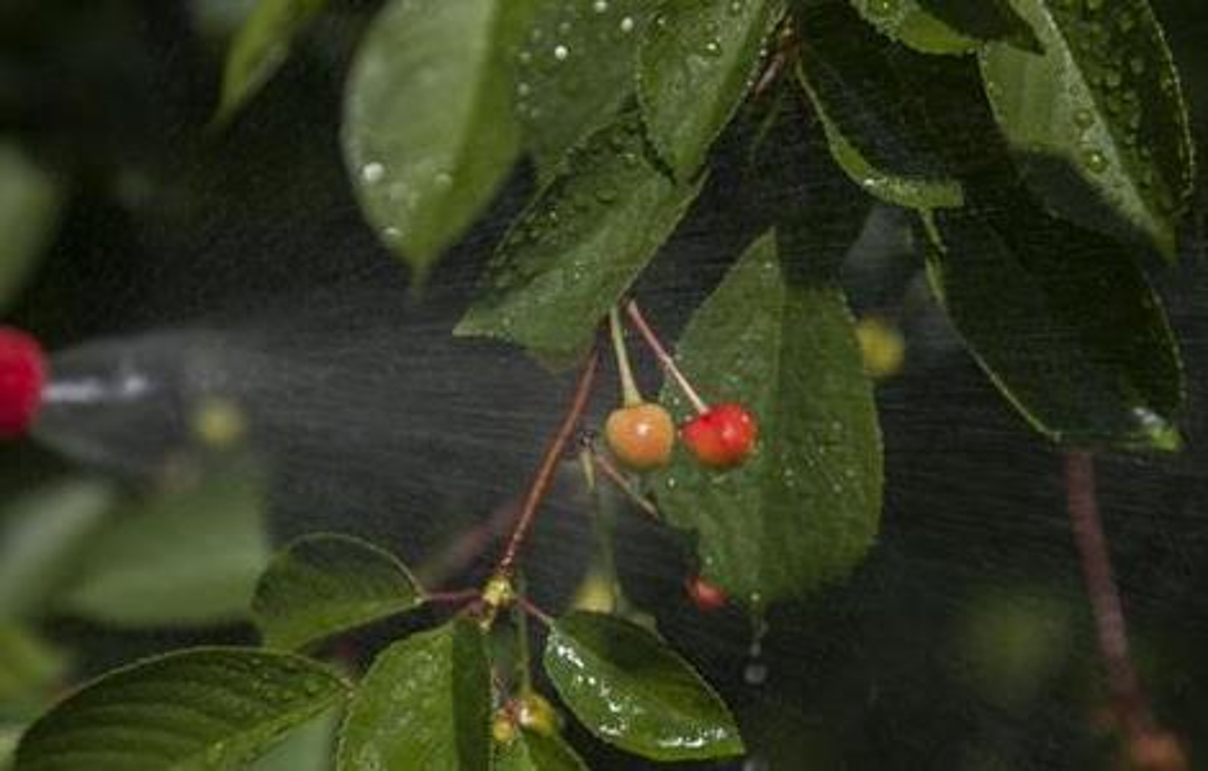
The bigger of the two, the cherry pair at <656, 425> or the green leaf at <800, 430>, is the green leaf.
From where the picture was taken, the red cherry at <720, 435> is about 31 in away.
